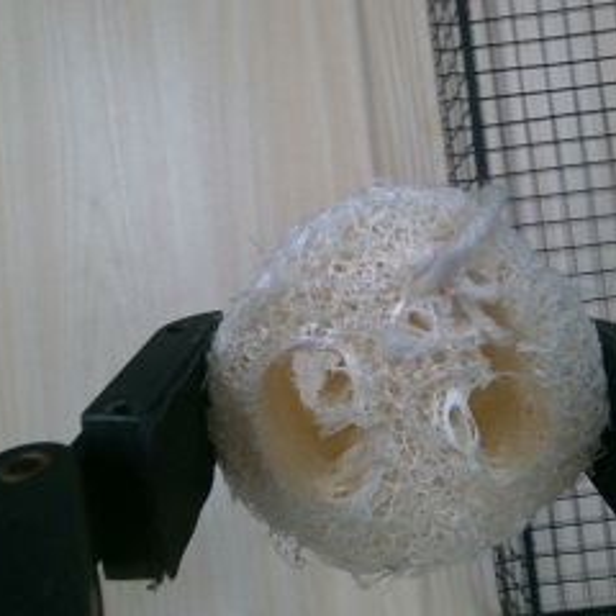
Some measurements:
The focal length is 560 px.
**will need to grip the pale round loofah sponge, how wide is it**
about 0.05 metres

